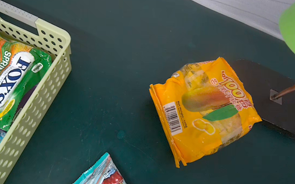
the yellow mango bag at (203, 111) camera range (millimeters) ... 326
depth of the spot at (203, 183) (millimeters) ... 330
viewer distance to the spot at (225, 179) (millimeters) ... 345
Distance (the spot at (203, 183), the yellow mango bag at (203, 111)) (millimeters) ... 118
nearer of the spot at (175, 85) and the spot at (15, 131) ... spot at (15, 131)
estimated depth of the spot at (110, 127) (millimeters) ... 321
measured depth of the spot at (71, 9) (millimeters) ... 409
